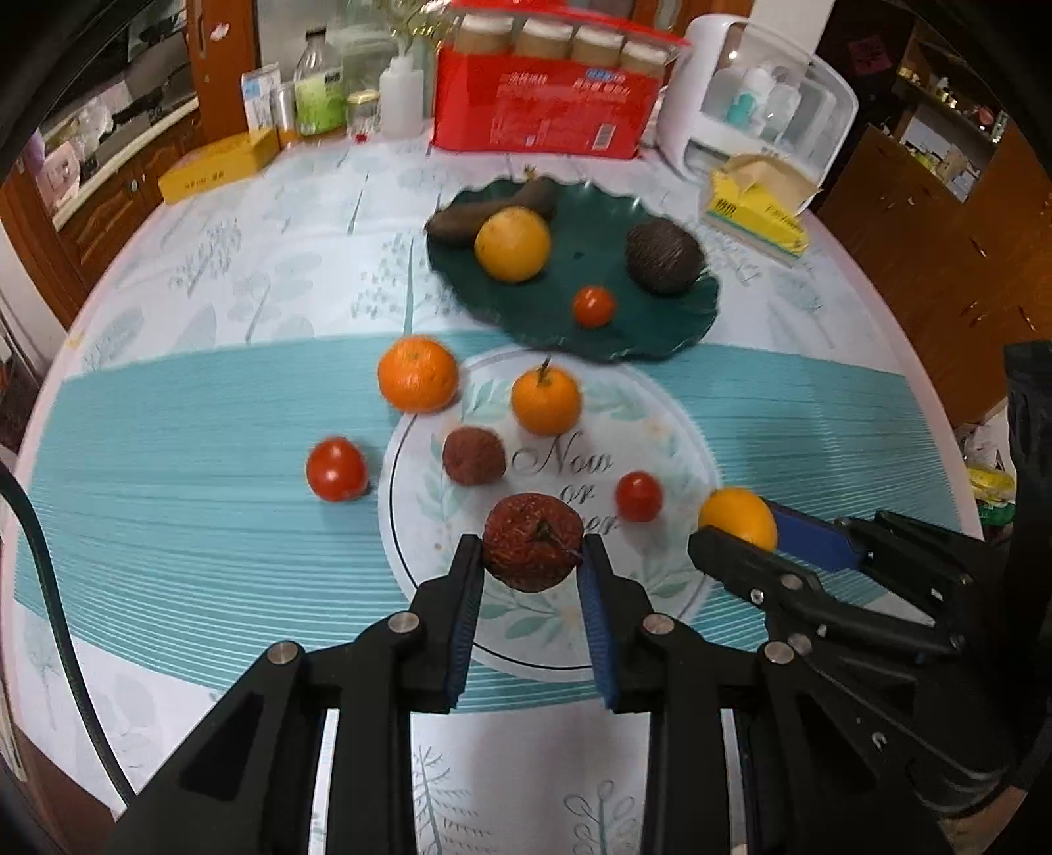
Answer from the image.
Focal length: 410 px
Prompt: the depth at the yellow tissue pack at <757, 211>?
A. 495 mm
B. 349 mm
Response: B

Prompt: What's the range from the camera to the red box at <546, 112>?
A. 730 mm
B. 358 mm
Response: B

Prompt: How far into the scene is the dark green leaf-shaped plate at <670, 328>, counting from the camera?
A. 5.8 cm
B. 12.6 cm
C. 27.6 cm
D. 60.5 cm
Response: C

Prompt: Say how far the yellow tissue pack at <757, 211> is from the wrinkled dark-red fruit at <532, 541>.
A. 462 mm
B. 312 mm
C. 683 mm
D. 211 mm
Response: A

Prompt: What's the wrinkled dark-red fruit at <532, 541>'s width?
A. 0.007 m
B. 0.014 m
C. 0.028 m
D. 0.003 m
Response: C

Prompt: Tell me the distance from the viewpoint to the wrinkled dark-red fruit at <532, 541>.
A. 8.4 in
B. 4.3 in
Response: B

